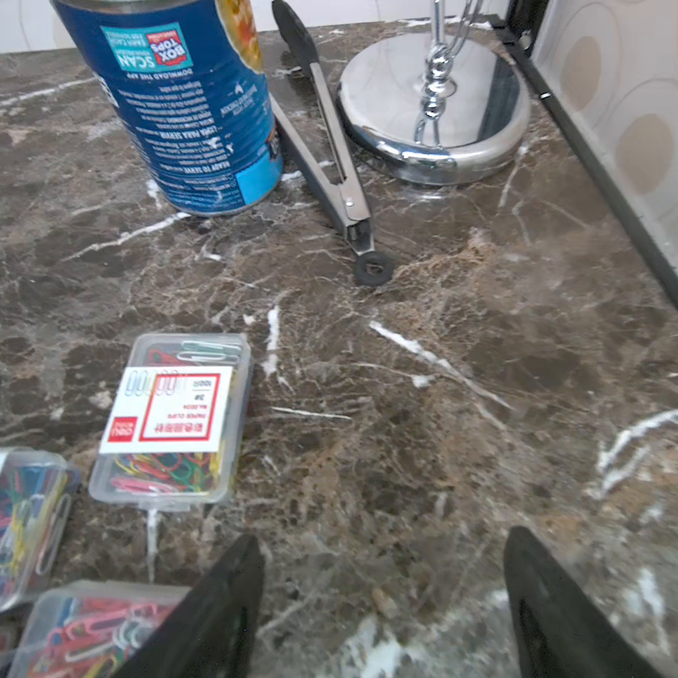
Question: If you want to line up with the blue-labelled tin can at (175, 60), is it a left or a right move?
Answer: Left.

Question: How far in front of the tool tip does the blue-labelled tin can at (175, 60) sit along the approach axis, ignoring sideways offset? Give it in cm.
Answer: 13.9 cm.

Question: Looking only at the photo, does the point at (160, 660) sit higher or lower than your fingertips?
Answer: Lower.

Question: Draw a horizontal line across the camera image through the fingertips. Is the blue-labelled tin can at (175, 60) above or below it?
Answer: Above.

